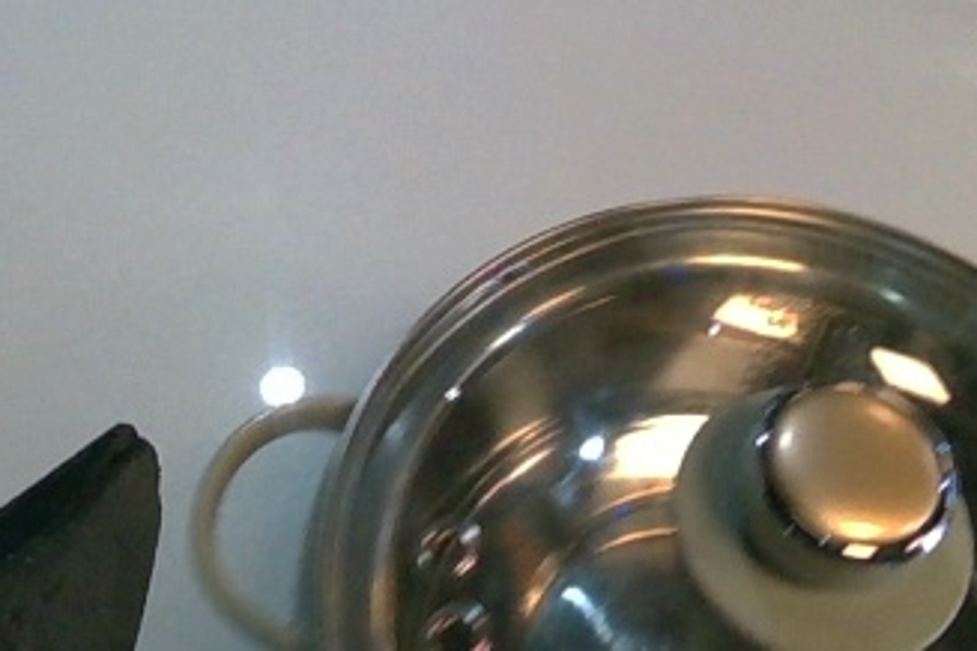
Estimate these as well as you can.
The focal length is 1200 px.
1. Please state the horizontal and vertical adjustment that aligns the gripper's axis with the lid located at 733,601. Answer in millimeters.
right: 35, down: 136
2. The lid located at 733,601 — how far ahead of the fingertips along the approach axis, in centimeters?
11.2
